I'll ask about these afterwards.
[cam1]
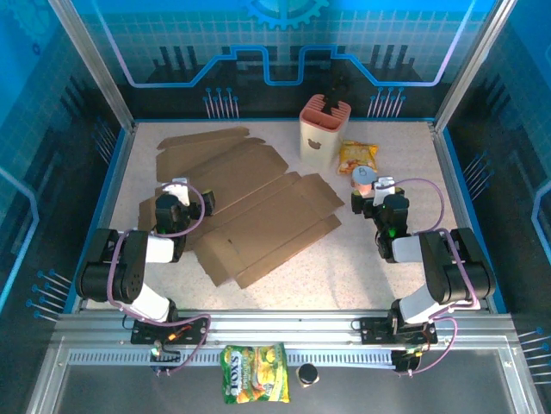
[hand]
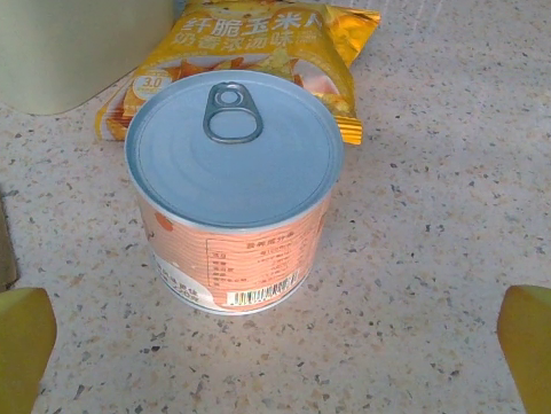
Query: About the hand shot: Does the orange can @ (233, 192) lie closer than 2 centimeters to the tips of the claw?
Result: No.
